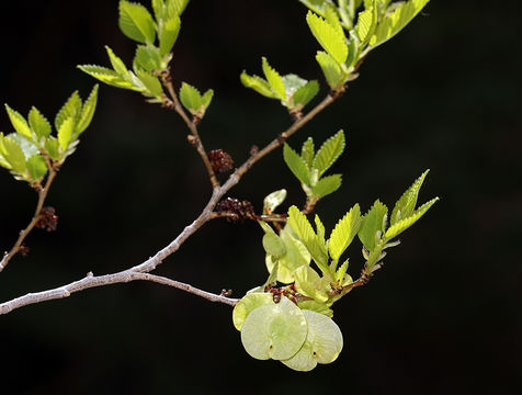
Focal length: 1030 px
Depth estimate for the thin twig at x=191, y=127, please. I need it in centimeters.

about 21.6 cm

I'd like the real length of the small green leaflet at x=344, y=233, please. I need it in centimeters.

about 1.1 cm

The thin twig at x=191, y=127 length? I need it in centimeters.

about 2.7 cm

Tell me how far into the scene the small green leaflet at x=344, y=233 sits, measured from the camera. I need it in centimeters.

about 19.3 cm

